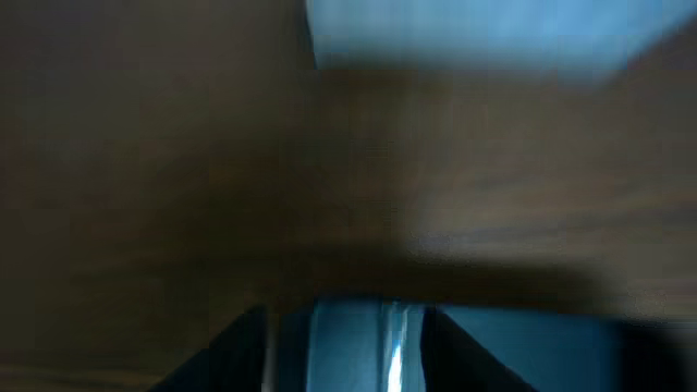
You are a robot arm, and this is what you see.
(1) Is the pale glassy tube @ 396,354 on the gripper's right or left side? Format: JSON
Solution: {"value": "right"}
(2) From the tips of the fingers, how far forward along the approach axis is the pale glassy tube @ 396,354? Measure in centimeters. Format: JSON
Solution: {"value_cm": 7.5}
